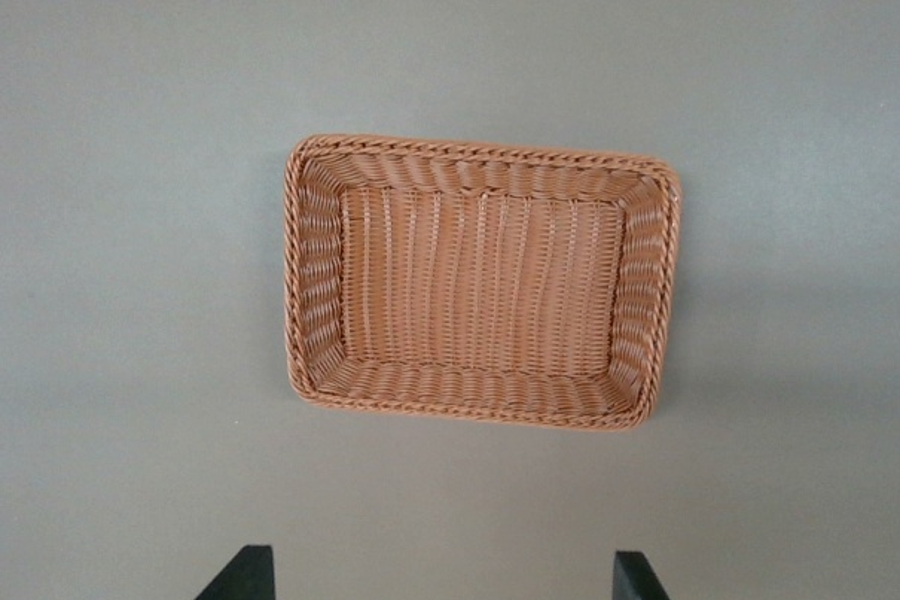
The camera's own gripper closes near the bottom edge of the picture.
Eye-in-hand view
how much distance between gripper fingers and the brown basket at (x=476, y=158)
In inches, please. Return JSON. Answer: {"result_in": 16.1}
